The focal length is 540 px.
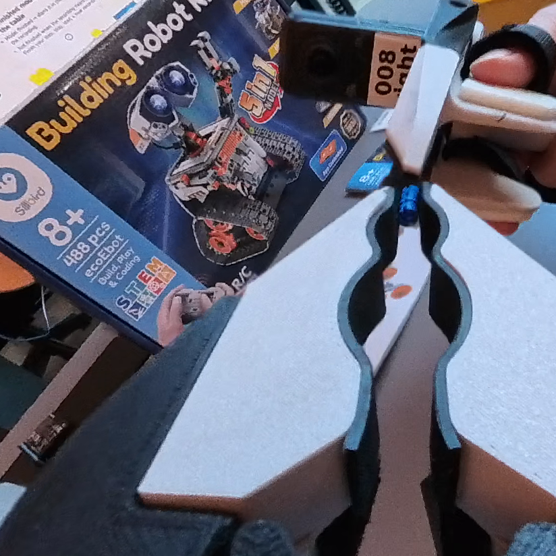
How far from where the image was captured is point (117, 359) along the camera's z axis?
24.59 inches

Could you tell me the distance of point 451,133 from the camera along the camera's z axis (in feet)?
0.69

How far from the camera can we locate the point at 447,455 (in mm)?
71

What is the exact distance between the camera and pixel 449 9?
0.653ft

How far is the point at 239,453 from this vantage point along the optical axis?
75 millimetres

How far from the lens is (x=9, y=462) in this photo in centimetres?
62.5

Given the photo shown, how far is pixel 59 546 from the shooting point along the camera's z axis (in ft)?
0.23

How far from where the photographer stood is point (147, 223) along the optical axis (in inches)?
18.36
